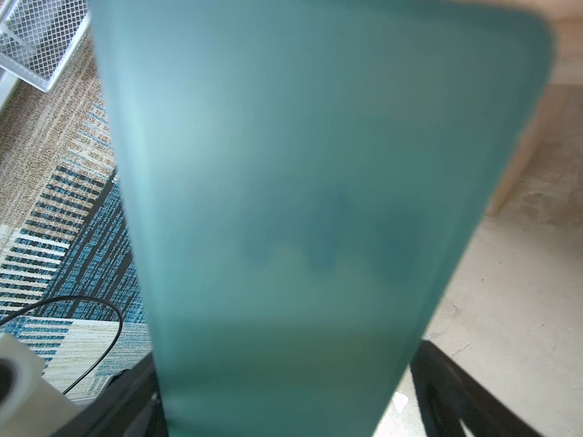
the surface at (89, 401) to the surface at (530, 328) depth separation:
31.9 cm
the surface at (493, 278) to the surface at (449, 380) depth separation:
18.0 cm
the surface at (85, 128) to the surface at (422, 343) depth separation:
27.9 cm
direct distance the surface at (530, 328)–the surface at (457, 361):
7.1 cm
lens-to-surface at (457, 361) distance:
25.0 cm
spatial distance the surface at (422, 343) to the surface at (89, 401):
74.3 cm
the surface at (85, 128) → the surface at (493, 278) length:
56.0 cm
